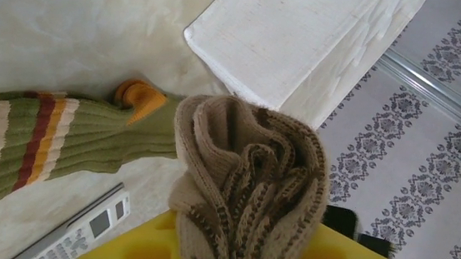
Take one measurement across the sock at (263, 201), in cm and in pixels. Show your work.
Physical span ≈ 3.5 cm
Edges: (169, 201), (326, 201)
Span in the image = 326 - 169 = 157 px
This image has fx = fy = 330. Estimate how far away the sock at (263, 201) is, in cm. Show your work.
Distance = focal length * physical span / span in the image = 330 * 3.5 / 157 = 7.4 cm
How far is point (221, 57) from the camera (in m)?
0.267
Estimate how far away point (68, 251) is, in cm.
36.8
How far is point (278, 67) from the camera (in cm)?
24.9
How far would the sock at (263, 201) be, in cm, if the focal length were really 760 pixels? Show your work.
Distance = focal length * physical span / span in the image = 760 * 3.5 / 157 = 16.9 cm
